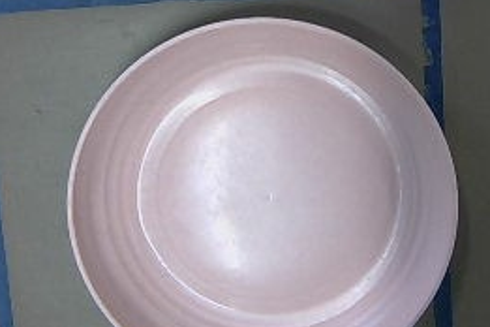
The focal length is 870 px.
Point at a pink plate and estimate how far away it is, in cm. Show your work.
Location: (261, 202)
Edges: (107, 91), (419, 314)
Size in the image = sqrt((419 - 107)^2 + (314 - 91)^2) = 384 px
Physical size: about 20.3 cm
Distance = focal length * physical size / size in the image = 870 * 20.3 / 384 = 46.0 cm
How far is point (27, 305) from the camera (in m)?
0.48
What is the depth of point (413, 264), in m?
0.47
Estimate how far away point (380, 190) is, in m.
0.48
